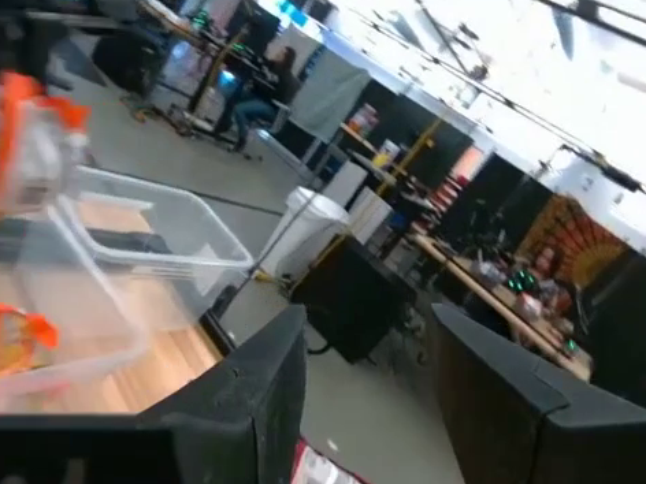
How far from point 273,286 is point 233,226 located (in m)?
0.701

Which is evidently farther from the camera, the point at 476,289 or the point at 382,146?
the point at 382,146

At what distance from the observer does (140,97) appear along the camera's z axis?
4488 mm

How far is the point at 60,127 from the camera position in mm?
340

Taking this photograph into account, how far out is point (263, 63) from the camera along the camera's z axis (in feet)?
15.413

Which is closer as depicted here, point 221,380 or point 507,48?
point 221,380

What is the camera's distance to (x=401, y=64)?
15.728 feet

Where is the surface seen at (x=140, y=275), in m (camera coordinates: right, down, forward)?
(-0.212, 0.039, 0.516)

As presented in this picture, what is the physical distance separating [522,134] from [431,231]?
64.43 inches

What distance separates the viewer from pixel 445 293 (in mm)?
2895

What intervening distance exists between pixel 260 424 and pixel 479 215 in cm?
326.4

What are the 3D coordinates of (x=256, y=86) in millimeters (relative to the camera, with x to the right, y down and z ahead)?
(-712, -1668, 4775)

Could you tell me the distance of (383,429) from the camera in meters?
2.323

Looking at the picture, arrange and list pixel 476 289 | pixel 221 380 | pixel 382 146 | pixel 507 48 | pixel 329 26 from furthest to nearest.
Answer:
pixel 329 26 → pixel 507 48 → pixel 382 146 → pixel 476 289 → pixel 221 380

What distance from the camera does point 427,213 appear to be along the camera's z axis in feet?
10.752

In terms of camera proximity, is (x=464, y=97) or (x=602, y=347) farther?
(x=464, y=97)

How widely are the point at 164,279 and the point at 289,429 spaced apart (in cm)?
51.0

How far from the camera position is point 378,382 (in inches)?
105.93

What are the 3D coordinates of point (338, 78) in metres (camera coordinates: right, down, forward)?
(0.176, -1.829, 4.962)

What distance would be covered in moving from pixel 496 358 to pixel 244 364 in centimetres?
4.2

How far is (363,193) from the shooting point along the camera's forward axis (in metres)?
3.592

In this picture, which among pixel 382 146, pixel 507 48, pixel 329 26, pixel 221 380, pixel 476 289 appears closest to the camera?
pixel 221 380

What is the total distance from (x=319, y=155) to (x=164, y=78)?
6.350 ft
